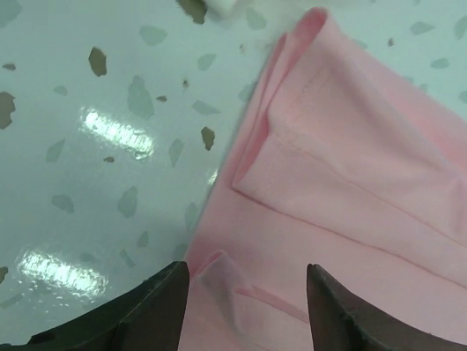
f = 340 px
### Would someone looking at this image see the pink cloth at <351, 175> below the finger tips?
no

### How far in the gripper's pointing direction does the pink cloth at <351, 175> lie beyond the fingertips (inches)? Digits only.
3

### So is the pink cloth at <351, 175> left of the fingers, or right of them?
right

